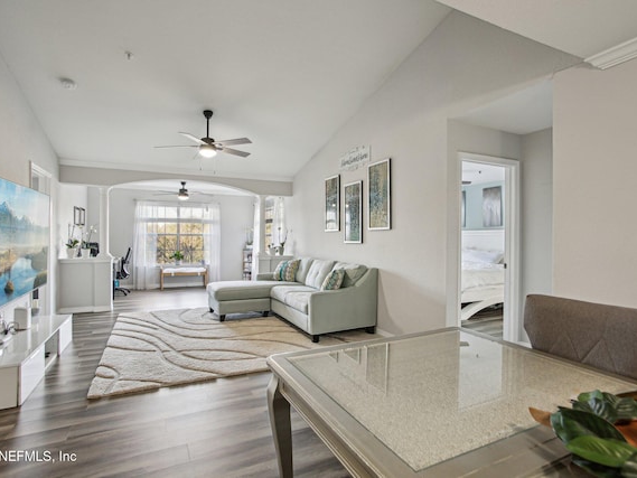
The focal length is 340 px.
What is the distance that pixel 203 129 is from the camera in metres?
4.86

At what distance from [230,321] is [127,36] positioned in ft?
11.5

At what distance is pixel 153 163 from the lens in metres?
5.87

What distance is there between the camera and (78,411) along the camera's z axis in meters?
2.33

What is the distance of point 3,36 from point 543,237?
5335 millimetres

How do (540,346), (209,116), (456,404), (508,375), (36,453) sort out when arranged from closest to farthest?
(456,404), (508,375), (540,346), (36,453), (209,116)

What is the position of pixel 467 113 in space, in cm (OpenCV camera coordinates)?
(136, -114, 316)

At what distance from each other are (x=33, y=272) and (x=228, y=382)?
228cm

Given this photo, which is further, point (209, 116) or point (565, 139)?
point (209, 116)

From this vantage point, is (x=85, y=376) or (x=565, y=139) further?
(x=85, y=376)

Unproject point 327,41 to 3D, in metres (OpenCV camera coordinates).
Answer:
(0.09, -1.98, 3.44)

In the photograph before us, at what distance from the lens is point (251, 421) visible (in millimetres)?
2243

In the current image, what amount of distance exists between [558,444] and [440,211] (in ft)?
9.00

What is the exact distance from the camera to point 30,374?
99.7 inches

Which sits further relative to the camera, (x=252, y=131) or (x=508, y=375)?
(x=252, y=131)

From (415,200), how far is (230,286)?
2.93 meters

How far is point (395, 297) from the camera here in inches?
156

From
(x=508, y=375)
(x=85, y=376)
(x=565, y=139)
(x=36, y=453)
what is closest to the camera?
(x=508, y=375)

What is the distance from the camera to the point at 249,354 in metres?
3.46

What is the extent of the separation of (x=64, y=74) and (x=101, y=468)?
3.67 m

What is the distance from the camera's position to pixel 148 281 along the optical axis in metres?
8.23

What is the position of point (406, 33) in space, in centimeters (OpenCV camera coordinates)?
(89, -208, 348)

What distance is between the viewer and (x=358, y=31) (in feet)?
11.0
